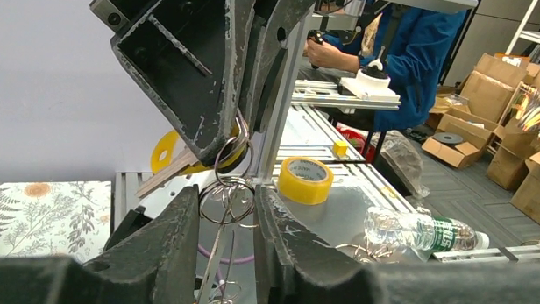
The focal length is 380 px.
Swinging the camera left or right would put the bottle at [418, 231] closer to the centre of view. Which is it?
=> Right.
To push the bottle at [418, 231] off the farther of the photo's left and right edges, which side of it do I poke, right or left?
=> Right.
